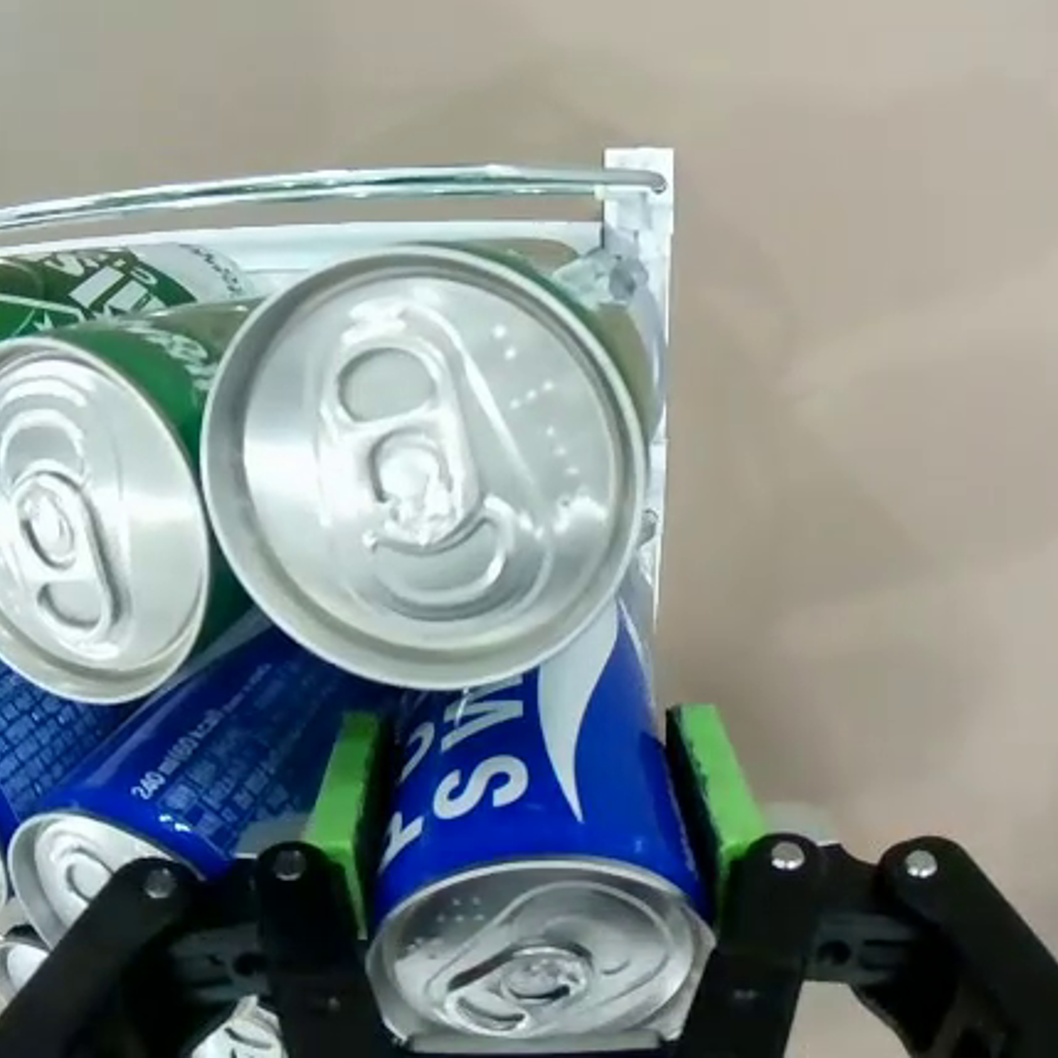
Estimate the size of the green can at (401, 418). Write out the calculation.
Physical span ≈ 5.1 cm
Edge pixels: (327, 270), (527, 669)
Span in pixels = √((527 - 327)² + (669 - 270)²) = 446 px
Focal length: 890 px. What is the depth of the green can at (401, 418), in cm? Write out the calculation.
Depth = focal length · physical span / span in pixels = 890 · 5.1 / 446 = 10.2 cm
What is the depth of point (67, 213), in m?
0.24
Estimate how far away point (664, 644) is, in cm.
25.5
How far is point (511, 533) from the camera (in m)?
0.10
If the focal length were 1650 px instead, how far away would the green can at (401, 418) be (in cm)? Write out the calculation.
Depth = focal length · physical span / span in pixels = 1650 · 5.1 / 446 = 18.9 cm
